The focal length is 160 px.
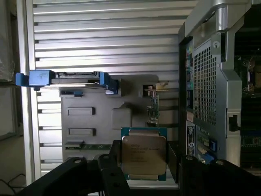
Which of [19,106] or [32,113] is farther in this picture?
[19,106]

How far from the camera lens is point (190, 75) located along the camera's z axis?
0.313m

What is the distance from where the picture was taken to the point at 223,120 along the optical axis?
194 millimetres

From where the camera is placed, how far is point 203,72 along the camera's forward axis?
0.842 feet

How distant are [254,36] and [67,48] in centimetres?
39.9

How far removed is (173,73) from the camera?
1.163ft

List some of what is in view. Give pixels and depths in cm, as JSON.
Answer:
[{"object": "cpu", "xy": [143, 156], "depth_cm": 13.7}]

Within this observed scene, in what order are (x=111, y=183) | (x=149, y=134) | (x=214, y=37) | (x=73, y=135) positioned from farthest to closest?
(x=73, y=135), (x=214, y=37), (x=149, y=134), (x=111, y=183)

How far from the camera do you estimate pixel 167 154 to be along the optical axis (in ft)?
0.449

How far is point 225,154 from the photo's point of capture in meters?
0.190

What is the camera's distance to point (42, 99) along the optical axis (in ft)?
1.215

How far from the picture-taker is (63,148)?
1.190 feet

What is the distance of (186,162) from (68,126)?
0.317 m

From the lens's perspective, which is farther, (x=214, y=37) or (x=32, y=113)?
(x=32, y=113)

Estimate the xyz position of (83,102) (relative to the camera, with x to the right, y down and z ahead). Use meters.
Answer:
(-0.103, 0.005, 0.358)

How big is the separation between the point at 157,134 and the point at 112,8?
32.3 centimetres

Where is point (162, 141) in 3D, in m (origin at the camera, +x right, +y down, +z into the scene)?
(0.028, 0.035, 0.137)

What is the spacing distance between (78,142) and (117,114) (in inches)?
7.19
